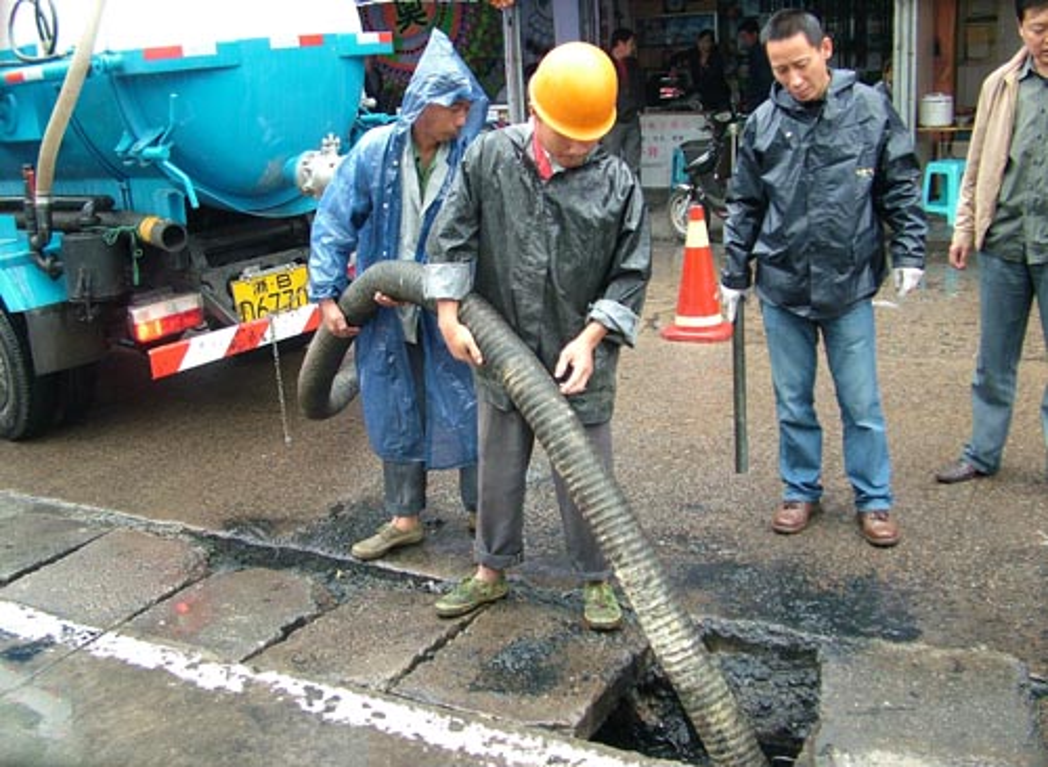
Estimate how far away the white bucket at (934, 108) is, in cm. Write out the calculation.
Edge pixels: (935, 92), (935, 128)
Physical size ≈ 28.6 cm
Size in pixels = 128 - 92 = 36 px
Focal length ≈ 1130 px
Depth = focal length * physical size / size in pixels = 1130 * 28.6 / 36 = 897.7 cm
